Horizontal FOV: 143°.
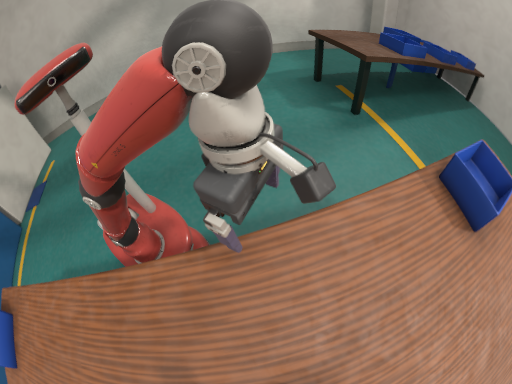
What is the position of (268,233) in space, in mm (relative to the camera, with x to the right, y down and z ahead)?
(25, 82, 396)

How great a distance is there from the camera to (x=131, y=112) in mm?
127

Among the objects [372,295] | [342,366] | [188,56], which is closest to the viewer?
[188,56]

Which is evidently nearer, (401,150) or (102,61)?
(401,150)

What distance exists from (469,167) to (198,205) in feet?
4.897

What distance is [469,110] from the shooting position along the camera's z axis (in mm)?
1917

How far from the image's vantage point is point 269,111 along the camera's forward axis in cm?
194.2

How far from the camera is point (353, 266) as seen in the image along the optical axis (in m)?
0.337

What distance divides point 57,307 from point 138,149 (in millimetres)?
575

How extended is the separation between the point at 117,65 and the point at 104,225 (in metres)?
3.436

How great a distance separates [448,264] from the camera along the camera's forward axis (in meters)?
0.292

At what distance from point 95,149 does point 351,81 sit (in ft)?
9.600

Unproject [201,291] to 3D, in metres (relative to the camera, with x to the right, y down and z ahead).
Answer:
(-0.101, 0.185, 0.341)

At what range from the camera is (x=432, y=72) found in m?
2.662

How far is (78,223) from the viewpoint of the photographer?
1.406 m

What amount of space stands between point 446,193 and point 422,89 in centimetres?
323.1

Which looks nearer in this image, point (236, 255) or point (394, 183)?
point (236, 255)

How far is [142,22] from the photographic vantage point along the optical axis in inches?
77.94

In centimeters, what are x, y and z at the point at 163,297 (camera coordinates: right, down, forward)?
(-18.1, 20.6, 33.6)

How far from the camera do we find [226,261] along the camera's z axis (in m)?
0.372

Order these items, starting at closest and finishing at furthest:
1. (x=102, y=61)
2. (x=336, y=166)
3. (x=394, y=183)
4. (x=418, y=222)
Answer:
(x=418, y=222)
(x=394, y=183)
(x=336, y=166)
(x=102, y=61)

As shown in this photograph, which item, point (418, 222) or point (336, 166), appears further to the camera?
point (336, 166)

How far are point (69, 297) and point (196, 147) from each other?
156.8cm
